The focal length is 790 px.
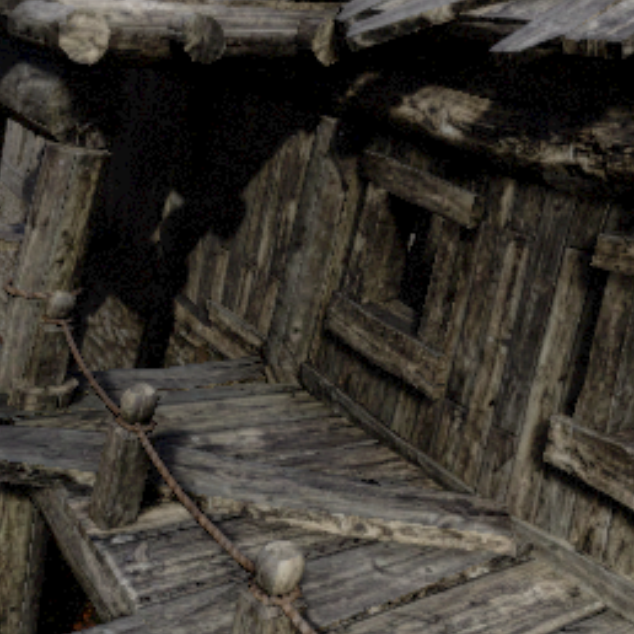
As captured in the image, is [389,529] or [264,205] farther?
[264,205]

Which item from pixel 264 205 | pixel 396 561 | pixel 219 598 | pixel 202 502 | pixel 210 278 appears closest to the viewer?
pixel 219 598

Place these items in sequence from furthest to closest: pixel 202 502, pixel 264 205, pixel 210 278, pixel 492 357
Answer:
pixel 210 278, pixel 264 205, pixel 492 357, pixel 202 502

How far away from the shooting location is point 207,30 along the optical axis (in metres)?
5.22

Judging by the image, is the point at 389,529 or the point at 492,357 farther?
the point at 492,357

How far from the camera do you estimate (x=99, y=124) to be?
5.59 meters

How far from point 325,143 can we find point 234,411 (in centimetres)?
230

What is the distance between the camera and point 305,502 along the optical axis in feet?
15.6

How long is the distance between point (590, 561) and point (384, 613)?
50.5 inches

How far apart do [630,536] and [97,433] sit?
335cm

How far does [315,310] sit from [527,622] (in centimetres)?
328

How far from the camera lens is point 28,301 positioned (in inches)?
220

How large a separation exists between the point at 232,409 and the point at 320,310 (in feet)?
3.85

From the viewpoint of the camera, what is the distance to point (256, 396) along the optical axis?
6416 millimetres

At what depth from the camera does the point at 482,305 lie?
5.24m

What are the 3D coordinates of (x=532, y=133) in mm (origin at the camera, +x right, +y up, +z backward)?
(1343, 1132, -4739)

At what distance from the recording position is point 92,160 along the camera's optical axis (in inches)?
215

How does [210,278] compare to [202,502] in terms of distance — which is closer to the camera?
[202,502]

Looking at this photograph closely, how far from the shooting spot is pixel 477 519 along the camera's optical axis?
471 cm

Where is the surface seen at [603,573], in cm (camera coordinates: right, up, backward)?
(164, -146, -435)

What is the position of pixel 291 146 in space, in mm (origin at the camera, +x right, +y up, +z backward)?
(-200, 1529, -7063)

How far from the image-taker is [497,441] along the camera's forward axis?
16.5 feet

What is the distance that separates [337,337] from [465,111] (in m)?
2.18
